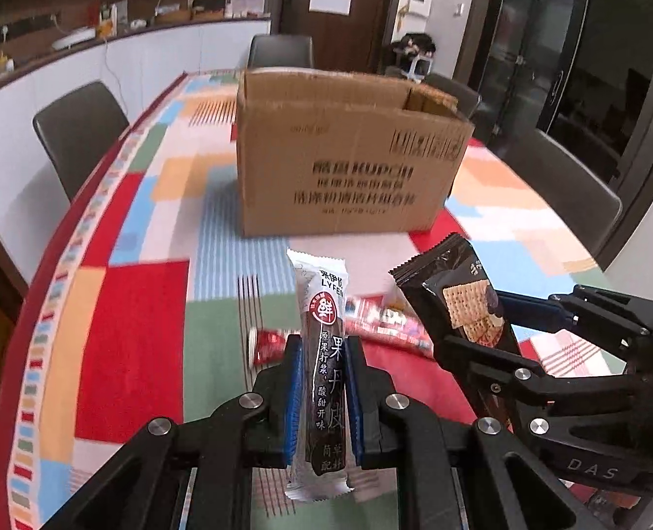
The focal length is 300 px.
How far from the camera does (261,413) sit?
0.242 feet

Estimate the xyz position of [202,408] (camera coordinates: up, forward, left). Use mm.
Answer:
(-104, 189, 90)

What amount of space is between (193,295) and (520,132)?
73.35 inches

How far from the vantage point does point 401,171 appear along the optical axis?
28.5 cm

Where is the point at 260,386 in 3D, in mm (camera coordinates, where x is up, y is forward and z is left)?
(-38, 87, 21)

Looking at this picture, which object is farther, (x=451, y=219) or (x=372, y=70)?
(x=372, y=70)

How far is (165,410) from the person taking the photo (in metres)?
0.181

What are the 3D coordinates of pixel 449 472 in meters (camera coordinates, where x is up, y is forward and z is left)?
(-0.045, 0.050, -0.027)

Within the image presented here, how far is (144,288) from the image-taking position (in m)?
0.253

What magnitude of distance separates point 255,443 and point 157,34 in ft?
7.219

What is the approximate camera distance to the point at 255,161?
0.245m

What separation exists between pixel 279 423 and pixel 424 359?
20.0 centimetres

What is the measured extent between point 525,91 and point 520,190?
4.356 ft

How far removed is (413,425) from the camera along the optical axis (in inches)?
2.64

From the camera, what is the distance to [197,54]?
146.9cm

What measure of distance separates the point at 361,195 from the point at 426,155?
78mm

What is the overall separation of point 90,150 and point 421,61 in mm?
2213

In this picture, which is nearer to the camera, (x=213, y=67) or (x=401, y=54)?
(x=213, y=67)

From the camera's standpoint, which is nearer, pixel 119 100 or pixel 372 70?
pixel 119 100

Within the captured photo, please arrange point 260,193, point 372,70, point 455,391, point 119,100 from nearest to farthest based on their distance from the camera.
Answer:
point 455,391
point 260,193
point 119,100
point 372,70

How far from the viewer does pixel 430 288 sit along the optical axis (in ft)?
0.455

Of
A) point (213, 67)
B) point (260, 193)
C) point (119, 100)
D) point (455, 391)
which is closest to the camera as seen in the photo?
point (455, 391)

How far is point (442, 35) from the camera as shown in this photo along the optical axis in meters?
1.645
